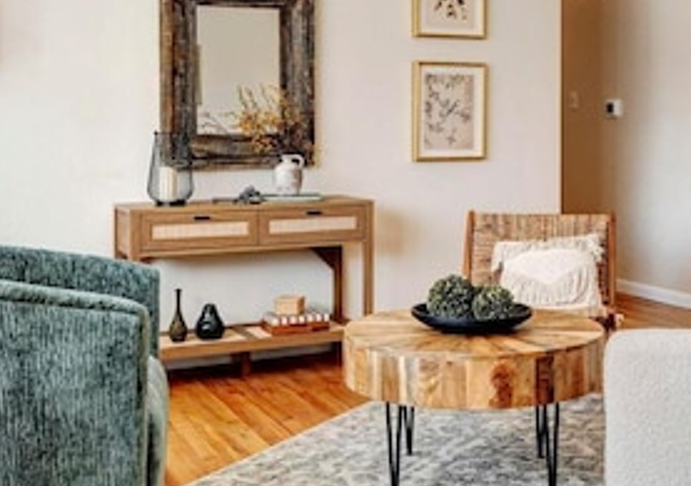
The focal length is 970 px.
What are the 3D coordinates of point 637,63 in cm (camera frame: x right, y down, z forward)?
(189, -116, 610)

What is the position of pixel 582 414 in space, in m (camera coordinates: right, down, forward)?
(0.89, 0.64, 3.60)

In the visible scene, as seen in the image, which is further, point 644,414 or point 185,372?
point 185,372

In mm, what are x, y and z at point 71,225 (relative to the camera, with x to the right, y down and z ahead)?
(-1187, -80, 4308)

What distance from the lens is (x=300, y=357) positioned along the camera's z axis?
472 centimetres

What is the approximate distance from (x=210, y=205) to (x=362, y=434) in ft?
4.22

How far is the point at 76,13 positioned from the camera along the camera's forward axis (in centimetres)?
425

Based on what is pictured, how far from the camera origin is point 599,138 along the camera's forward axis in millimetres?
6511

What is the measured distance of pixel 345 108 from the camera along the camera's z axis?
187 inches

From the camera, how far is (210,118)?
4476mm

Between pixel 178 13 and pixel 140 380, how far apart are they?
254 centimetres

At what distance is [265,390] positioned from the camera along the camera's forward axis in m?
4.16

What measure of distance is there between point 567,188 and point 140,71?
3.49 meters

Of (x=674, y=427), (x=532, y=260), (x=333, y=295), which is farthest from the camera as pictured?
(x=333, y=295)

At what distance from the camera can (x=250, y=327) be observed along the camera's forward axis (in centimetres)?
456

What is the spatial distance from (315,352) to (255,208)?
0.91m

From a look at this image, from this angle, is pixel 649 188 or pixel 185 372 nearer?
pixel 185 372

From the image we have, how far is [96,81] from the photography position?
430 centimetres

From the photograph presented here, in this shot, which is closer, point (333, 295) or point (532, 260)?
point (532, 260)

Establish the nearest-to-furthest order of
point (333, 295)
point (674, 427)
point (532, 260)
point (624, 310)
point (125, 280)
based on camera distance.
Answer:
1. point (674, 427)
2. point (125, 280)
3. point (532, 260)
4. point (333, 295)
5. point (624, 310)

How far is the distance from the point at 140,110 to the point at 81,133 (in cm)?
28

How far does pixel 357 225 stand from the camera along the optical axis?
14.7 feet

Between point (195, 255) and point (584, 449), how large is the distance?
189 cm
